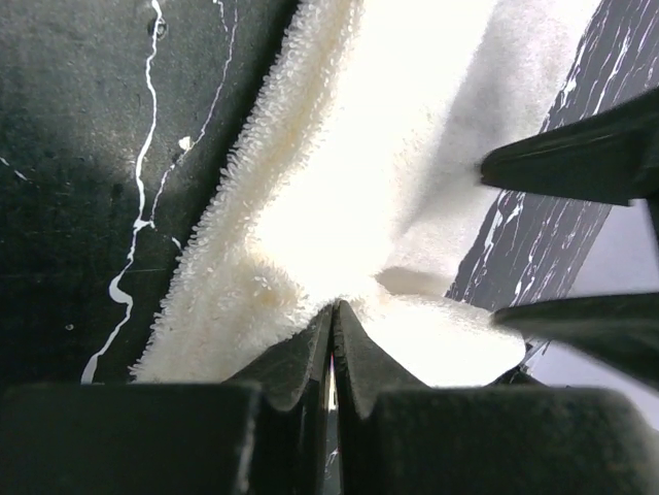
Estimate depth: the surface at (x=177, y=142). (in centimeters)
9.6 cm
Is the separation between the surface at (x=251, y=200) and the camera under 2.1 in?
no
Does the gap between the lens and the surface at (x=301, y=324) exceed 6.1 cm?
yes
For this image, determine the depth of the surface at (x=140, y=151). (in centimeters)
9.1 cm
